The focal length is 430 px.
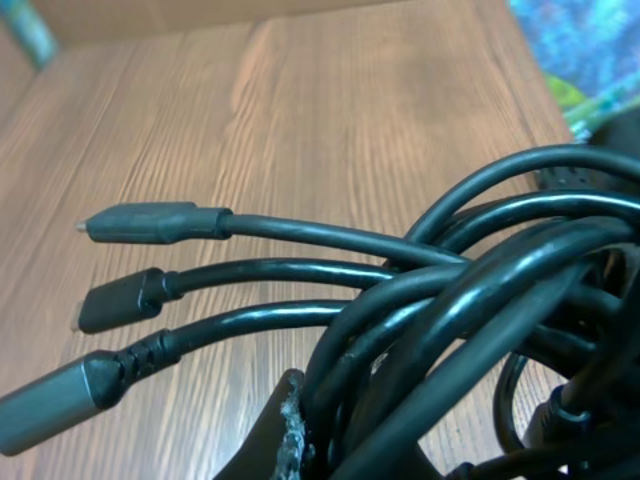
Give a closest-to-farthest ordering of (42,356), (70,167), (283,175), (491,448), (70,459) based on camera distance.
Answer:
(491,448)
(70,459)
(42,356)
(283,175)
(70,167)

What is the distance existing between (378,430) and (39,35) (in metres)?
0.972

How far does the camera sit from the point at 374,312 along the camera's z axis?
0.076m

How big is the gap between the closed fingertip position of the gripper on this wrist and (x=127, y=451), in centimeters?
34.5

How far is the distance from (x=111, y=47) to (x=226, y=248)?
55.3 cm

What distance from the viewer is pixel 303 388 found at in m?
0.083

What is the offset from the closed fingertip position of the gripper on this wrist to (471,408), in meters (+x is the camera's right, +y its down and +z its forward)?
(0.116, 0.100, 0.242)

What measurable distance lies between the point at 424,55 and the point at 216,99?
311mm

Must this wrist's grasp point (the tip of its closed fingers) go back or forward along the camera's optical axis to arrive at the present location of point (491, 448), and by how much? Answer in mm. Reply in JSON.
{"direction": "forward", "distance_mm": 223}

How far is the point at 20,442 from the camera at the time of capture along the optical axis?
0.083 m

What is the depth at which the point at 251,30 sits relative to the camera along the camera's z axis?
74.8cm

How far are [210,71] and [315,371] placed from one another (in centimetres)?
69.8

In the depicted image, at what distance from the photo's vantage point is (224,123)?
1.983 ft

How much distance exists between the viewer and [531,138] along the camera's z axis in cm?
49.5

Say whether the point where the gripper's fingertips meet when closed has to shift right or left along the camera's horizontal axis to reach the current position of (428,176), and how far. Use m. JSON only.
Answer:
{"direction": "right", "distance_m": 0.120}

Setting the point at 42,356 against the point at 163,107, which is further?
the point at 163,107

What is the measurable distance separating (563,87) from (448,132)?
535 millimetres

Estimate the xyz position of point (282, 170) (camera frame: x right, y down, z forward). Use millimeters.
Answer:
(-45, -85, 531)

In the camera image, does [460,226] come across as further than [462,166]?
No

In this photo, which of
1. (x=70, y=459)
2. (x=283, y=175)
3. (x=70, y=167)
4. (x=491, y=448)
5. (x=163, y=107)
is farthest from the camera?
(x=163, y=107)

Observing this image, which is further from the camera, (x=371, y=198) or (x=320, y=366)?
(x=371, y=198)

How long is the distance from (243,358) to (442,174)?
290mm

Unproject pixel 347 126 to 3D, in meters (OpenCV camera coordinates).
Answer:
(0.036, -0.148, 0.561)

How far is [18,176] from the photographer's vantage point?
61.0cm

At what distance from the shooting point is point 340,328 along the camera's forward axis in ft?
0.256

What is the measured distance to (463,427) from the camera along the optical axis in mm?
330

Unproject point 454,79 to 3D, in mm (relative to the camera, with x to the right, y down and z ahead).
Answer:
(183, -219, 581)
